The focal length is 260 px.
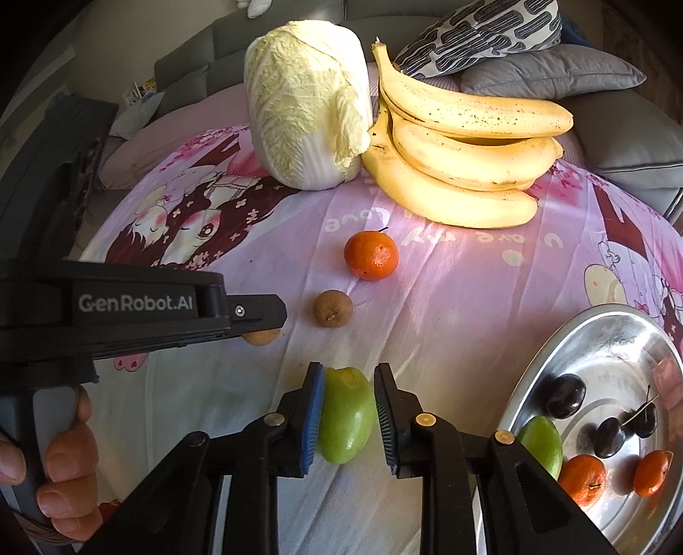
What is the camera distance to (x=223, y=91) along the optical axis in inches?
31.77

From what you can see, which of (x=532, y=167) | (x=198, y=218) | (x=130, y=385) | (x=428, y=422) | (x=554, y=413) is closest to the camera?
(x=428, y=422)

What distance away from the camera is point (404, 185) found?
198 millimetres

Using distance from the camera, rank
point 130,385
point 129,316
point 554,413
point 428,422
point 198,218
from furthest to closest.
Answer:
point 198,218 > point 130,385 > point 554,413 > point 428,422 > point 129,316

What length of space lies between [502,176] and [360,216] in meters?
0.125

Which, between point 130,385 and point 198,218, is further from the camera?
point 198,218

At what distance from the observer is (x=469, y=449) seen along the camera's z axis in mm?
66

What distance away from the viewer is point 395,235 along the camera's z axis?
0.206 meters

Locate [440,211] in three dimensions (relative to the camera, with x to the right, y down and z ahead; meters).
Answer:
(0.077, -0.074, 0.197)

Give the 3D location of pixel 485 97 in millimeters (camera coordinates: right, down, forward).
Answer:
(109, -159, 136)

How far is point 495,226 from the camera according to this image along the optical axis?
0.193 metres

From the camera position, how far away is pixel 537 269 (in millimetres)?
164

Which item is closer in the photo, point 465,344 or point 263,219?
point 465,344

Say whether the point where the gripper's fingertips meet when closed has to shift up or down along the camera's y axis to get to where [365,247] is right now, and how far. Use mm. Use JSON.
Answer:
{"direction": "up", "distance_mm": 72}

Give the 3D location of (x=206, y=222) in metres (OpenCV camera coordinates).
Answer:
(-0.161, -0.091, 0.262)

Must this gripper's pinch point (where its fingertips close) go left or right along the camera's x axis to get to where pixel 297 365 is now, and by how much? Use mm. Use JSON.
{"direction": "left", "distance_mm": 33}

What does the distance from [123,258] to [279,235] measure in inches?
10.27

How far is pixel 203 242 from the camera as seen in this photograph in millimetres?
249

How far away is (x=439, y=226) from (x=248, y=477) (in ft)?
0.705

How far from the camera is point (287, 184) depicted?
0.246m

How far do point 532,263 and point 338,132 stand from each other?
0.580 ft

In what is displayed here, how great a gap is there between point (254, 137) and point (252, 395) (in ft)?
0.712

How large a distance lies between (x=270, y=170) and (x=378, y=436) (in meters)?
0.242

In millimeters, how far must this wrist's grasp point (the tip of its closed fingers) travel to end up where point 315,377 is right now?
25

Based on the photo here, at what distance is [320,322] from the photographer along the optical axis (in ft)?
0.563

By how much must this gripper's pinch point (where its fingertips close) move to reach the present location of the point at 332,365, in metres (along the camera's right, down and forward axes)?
(-0.010, 0.005, 0.035)

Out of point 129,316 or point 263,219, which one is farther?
point 263,219
